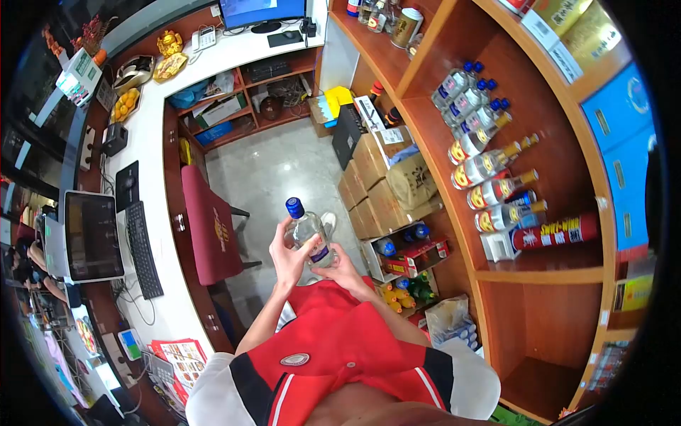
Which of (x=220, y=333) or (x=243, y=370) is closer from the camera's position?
(x=243, y=370)

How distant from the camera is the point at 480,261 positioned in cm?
57.0

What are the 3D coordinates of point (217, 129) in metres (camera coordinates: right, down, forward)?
(-0.862, -0.549, 1.458)

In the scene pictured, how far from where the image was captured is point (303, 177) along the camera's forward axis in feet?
5.367

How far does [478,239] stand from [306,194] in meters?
1.246

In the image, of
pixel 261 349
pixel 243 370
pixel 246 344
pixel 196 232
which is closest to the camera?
pixel 243 370

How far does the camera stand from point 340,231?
1.552m

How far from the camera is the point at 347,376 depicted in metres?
0.196

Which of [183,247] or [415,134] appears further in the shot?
[183,247]

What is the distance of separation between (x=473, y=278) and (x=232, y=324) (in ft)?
3.806

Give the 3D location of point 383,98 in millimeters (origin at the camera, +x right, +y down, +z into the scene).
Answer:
(337, -637, 1229)

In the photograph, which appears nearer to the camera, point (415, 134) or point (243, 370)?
point (243, 370)

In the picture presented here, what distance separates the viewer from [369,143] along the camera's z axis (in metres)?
0.961

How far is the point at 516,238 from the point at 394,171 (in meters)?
0.563

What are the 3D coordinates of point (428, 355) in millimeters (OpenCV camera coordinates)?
(152, 239, 248)

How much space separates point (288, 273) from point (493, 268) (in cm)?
64.9

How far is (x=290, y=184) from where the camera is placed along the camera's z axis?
1.607 meters

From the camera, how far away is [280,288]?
16.27 inches

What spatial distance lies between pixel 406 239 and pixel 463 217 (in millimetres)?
684

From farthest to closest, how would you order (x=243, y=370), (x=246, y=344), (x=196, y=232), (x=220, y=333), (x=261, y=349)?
(x=220, y=333) > (x=196, y=232) > (x=246, y=344) > (x=261, y=349) > (x=243, y=370)

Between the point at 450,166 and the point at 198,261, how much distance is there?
877 millimetres

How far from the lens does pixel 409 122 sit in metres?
0.660

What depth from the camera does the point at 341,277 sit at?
1.614 feet
